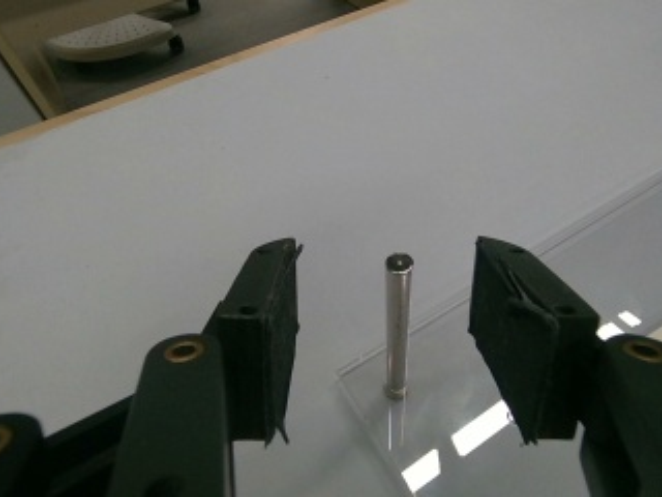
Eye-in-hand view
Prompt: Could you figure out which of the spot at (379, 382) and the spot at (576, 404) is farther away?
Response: The spot at (379, 382).

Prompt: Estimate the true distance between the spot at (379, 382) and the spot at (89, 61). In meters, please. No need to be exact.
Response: 1.72 m.

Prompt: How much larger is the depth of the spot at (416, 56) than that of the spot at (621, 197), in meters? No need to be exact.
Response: 0.09 m.

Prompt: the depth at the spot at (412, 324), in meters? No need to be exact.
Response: 0.16 m.

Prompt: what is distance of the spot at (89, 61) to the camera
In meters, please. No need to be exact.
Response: 1.51 m.

